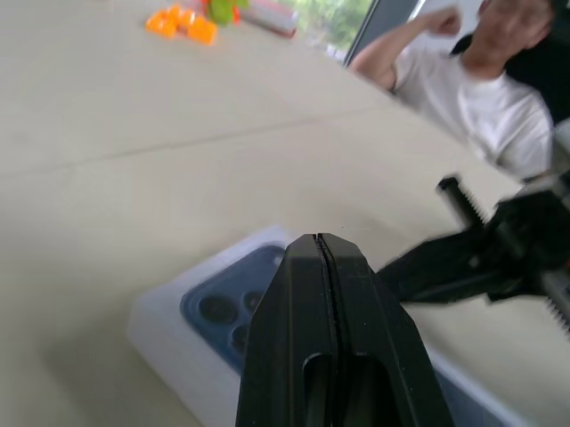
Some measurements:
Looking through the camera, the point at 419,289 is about 15.8 cm away.
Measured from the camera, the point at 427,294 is 15.8 cm away.
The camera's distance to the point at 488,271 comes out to 16.2 cm.
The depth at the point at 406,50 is 91.6 cm.
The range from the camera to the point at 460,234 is 17.4 cm.
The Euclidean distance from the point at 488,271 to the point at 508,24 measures 90.7 cm.
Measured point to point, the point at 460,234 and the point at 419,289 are 3.9 cm apart.
